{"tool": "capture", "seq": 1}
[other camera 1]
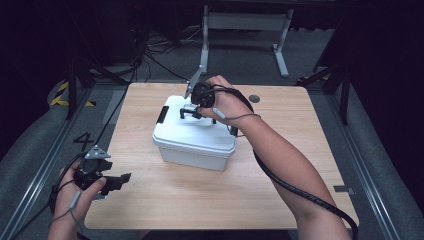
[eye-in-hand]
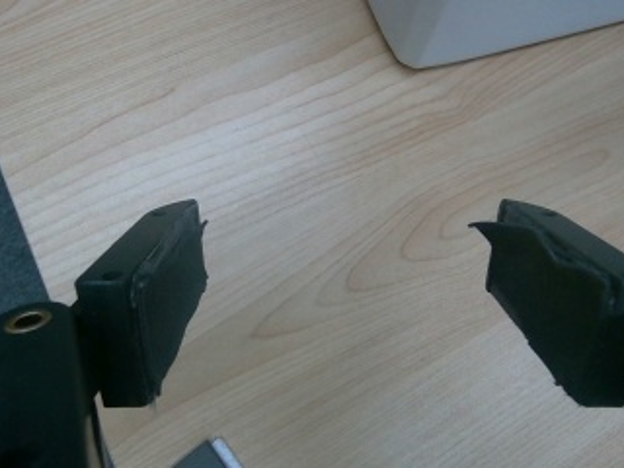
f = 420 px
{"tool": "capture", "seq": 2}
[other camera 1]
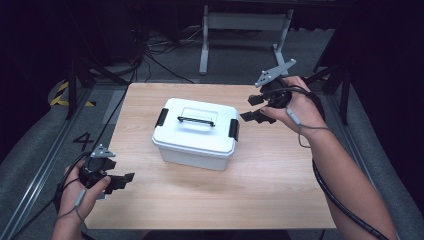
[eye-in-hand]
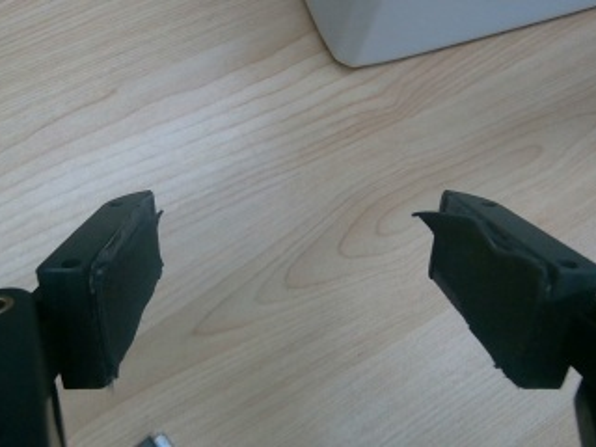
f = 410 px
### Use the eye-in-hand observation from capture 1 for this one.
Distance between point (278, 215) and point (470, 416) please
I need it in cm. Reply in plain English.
Just about 12.5 centimeters.

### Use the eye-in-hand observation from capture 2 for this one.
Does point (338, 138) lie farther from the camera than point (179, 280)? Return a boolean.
true

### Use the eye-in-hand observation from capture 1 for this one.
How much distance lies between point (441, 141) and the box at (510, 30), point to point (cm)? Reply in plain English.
Around 6.6 centimeters.

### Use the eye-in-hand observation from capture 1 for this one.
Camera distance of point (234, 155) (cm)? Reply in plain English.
I'd estimate 21.1 centimeters.

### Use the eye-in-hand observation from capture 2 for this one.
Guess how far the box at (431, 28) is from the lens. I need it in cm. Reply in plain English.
That's 21.1 centimeters.

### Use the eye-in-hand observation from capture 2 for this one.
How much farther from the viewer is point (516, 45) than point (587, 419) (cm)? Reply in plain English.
Point (516, 45) is 17.6 centimeters farther back.

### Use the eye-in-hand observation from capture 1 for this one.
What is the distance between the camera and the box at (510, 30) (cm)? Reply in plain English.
About 21.5 centimeters from the camera.

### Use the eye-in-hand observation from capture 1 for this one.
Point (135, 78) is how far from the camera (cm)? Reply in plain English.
Roughly 22.0 centimeters from the viewpoint.

